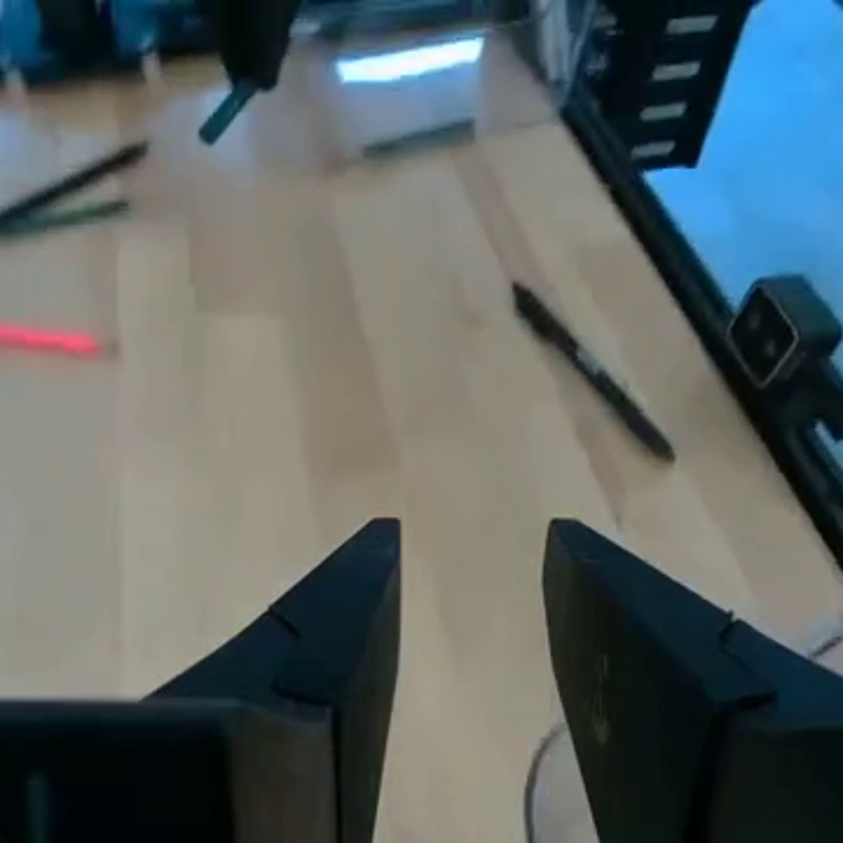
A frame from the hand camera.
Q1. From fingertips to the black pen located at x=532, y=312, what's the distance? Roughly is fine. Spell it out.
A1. fourteen inches

